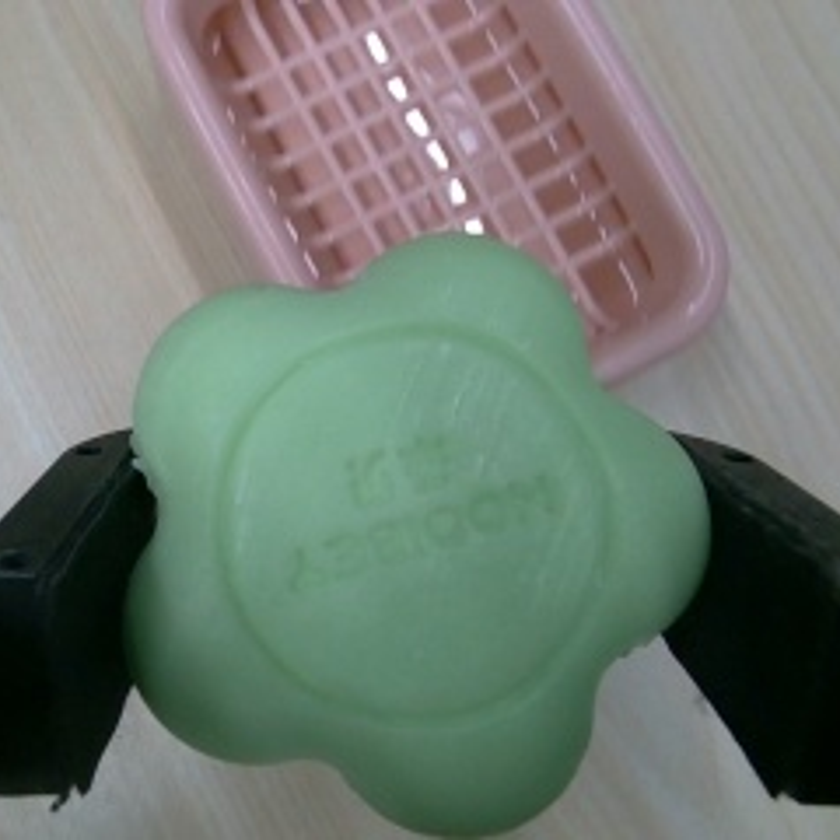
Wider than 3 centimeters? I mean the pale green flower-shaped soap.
Yes.
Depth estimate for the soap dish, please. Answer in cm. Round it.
The soap dish sits about 17 centimeters away.
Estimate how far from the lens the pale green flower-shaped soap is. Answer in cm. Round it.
It's about 7 centimeters away.
